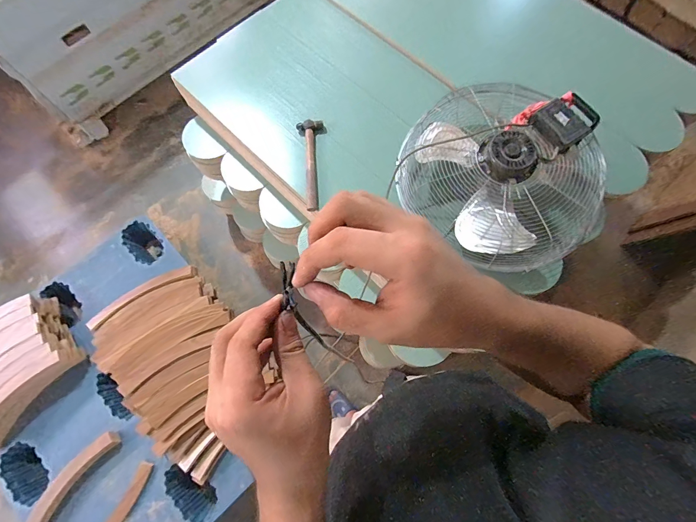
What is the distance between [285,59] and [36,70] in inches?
43.25

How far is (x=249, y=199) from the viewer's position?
1.17 m

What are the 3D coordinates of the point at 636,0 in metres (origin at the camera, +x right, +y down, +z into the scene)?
(1.439, -1.298, 1.719)

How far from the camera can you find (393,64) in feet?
3.54

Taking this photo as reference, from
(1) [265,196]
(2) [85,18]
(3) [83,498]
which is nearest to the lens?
(1) [265,196]

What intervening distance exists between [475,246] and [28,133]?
214.0 centimetres

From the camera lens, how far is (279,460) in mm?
240

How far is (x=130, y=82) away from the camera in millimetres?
1672

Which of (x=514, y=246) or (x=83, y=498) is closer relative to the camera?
(x=514, y=246)

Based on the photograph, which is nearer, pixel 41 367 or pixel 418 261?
pixel 418 261

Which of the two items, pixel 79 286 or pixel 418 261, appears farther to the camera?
pixel 79 286

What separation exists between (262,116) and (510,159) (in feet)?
2.67

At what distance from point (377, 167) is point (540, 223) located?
443 millimetres

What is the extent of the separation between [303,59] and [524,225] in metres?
0.85

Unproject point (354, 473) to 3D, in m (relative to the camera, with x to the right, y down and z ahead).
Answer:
(0.008, 0.230, 0.358)

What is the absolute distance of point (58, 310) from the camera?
1.41m

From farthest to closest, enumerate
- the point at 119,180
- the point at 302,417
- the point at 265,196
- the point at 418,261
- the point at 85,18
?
the point at 119,180 → the point at 85,18 → the point at 265,196 → the point at 302,417 → the point at 418,261

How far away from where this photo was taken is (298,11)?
46.25 inches

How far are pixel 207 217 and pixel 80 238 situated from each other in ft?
2.09

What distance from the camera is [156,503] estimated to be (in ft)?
3.84

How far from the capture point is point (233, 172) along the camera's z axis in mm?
1136

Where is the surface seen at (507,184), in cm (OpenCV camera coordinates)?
(36.9, -17.5, 78.3)

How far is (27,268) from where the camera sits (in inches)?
66.26
